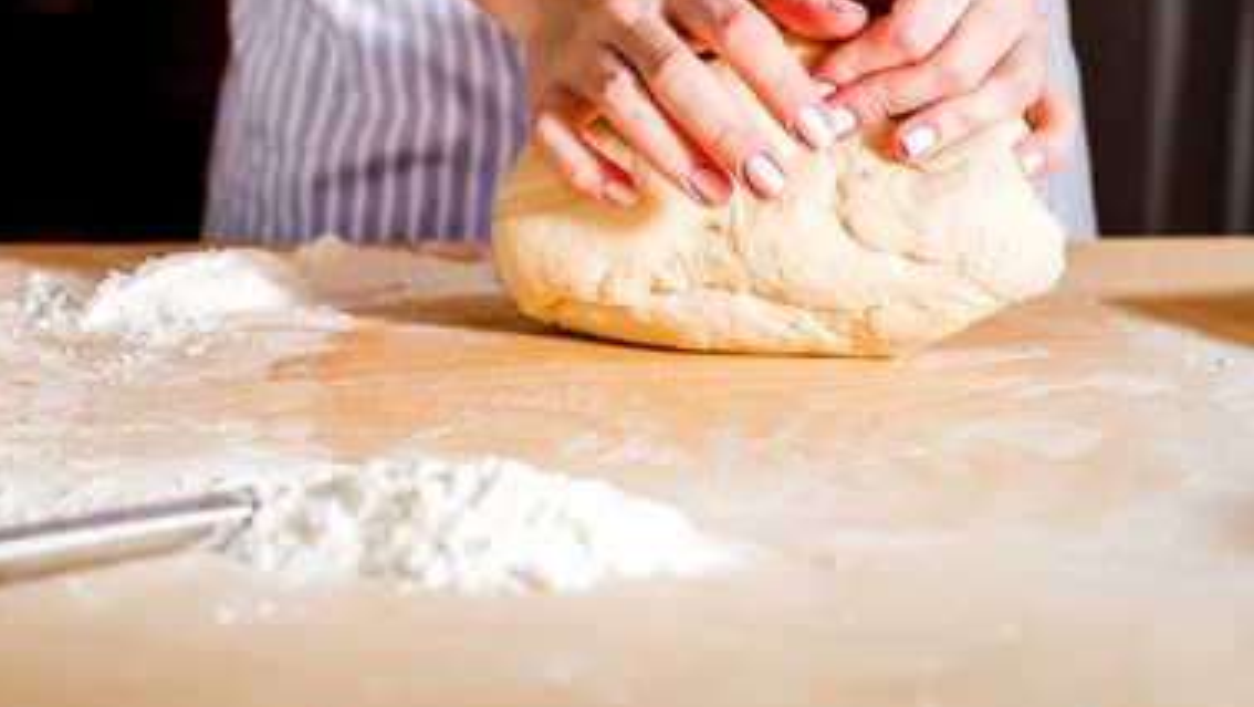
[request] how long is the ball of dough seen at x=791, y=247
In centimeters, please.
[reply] about 17.3 centimeters
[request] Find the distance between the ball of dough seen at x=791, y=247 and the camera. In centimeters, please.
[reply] about 104.9 centimeters
